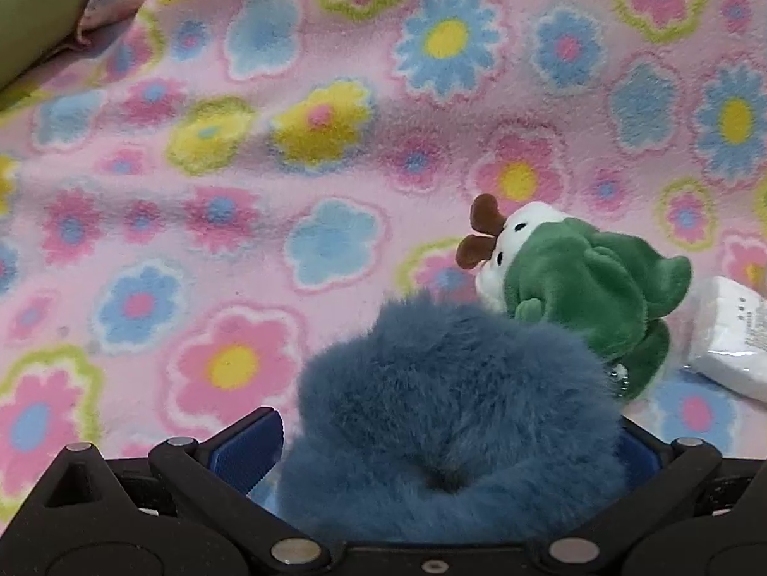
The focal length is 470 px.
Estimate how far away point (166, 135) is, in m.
0.231
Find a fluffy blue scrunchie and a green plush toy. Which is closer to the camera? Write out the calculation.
Fluffy blue scrunchie: at (458, 422), depth ≈ 10.2 cm
Green plush toy: at (553, 268), depth ≈ 15.5 cm
Comparison: 10.2 < 15.5
Closer: fluffy blue scrunchie
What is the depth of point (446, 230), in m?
0.242
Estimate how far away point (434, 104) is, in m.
0.241
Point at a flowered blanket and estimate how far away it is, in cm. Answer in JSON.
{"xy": [273, 133], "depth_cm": 23.6}
